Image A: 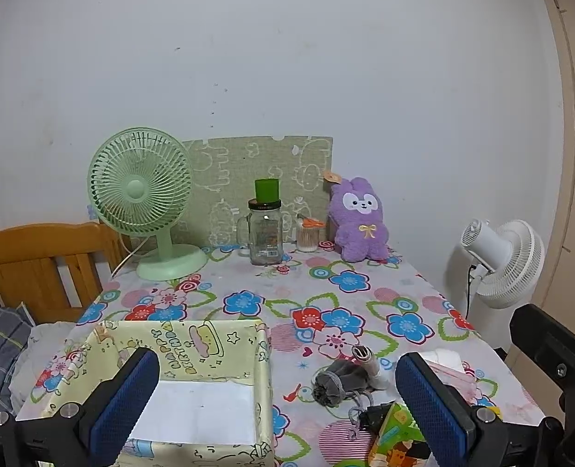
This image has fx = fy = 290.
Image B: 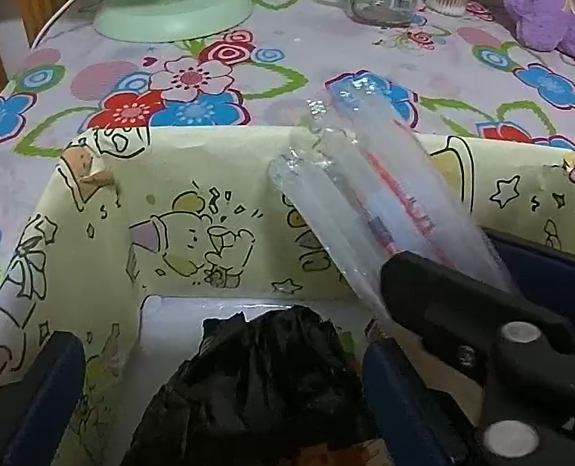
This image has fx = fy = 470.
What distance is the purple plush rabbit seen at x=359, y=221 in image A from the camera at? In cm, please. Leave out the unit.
66.0
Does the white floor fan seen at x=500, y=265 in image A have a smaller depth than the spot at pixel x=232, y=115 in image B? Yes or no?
no
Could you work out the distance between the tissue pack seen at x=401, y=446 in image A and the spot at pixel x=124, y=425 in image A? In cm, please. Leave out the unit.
23.9
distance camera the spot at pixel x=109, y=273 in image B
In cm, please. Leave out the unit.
16.1
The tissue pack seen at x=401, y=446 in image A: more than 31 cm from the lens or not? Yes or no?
no
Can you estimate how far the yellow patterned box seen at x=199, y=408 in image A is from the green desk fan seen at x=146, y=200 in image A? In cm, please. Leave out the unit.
37.1
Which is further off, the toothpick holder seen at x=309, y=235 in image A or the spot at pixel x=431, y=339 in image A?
toothpick holder seen at x=309, y=235 in image A
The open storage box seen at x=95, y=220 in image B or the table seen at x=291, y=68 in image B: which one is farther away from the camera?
table
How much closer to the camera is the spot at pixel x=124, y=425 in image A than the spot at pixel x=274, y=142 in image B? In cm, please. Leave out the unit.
8.6
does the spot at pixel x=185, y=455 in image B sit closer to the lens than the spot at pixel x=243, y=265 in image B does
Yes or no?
yes
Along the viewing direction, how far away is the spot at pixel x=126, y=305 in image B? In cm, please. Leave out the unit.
17.7
